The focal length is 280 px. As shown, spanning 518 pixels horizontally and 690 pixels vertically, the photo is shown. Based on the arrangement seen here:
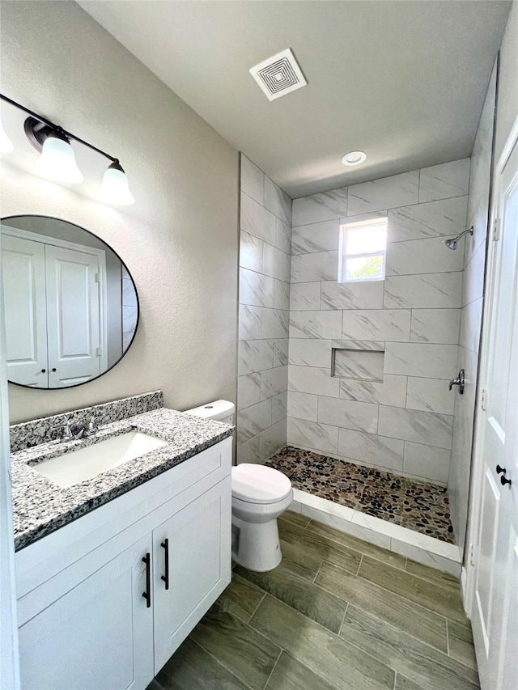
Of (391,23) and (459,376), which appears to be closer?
(391,23)

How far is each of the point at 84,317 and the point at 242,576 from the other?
5.34 ft

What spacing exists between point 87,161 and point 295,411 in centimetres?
268

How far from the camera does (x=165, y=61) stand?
144 centimetres

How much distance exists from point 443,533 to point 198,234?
2570 millimetres

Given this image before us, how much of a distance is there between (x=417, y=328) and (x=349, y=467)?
1451mm

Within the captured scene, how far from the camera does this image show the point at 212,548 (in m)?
1.24

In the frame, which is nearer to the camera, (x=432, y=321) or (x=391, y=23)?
(x=391, y=23)

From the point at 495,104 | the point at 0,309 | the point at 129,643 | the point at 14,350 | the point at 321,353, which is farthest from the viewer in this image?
the point at 321,353

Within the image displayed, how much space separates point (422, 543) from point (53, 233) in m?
2.56

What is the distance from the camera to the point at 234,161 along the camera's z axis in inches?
84.3

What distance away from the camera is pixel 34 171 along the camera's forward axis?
109 centimetres

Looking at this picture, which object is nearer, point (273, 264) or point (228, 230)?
point (228, 230)

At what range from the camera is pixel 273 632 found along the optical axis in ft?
4.18

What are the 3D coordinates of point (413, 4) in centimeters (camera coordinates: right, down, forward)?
(65, -144, 117)

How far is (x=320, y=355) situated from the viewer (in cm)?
292

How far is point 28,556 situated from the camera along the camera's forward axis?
655mm

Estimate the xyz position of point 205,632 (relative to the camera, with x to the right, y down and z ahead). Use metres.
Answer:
(-0.24, 1.32, 1.27)

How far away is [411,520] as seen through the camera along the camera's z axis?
195cm

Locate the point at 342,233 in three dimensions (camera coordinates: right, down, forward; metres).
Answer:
(0.84, -1.12, 2.77)

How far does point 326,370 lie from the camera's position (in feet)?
9.47

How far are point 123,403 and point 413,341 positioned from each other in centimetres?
235

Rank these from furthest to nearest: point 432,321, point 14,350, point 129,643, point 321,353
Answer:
point 321,353 > point 432,321 > point 14,350 > point 129,643
